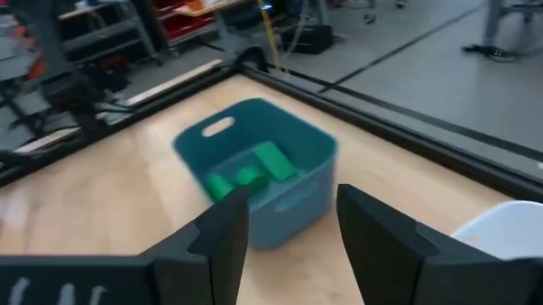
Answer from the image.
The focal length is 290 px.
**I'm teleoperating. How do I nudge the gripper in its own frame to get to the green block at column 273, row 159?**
0.1 inches to the right, 4.0 inches down, 10.6 inches forward

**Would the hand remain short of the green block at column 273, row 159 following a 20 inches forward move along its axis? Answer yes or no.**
no

